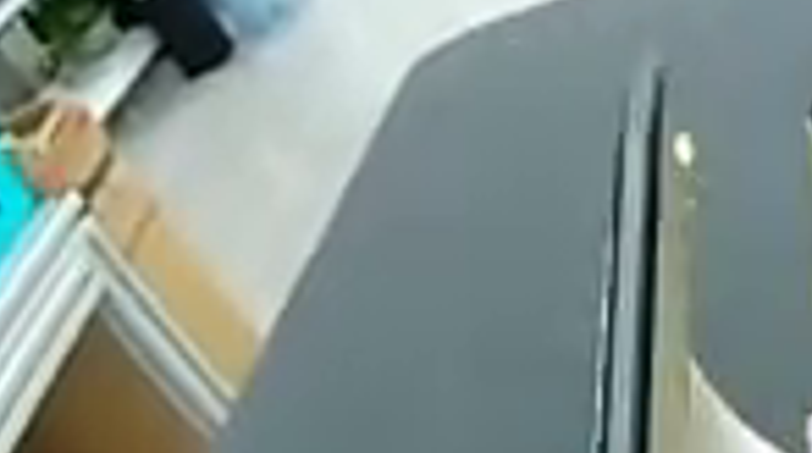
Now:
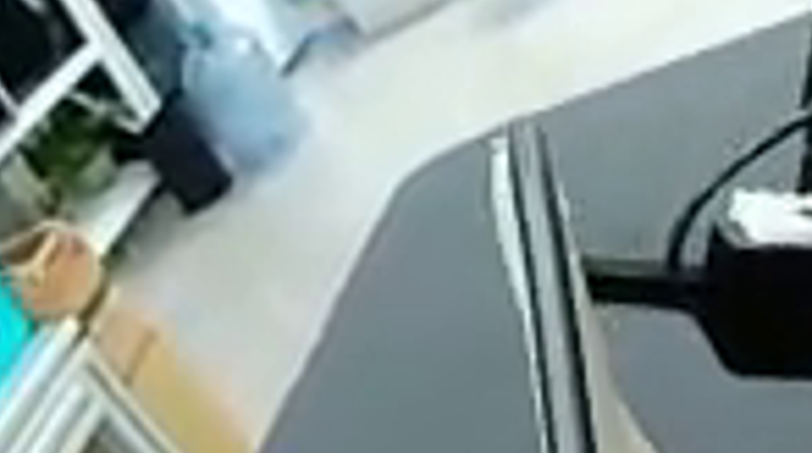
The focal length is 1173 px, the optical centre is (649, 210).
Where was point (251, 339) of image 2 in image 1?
[253, 209]
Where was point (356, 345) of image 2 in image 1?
[367, 230]
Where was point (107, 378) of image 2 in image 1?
[109, 252]
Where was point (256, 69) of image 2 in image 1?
out of view
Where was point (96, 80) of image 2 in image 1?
out of view
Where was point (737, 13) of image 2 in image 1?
out of view
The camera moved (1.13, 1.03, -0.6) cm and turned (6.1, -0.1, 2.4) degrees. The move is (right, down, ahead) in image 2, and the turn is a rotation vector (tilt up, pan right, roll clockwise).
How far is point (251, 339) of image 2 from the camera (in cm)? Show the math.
Match in image 1: (253, 209)
Lens distortion: too large to triangulate
Depth by eye ≈ 287.1 cm
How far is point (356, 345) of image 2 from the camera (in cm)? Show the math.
Match in image 1: (367, 230)
Lens distortion: too large to triangulate
Depth by eye ≈ 65.5 cm
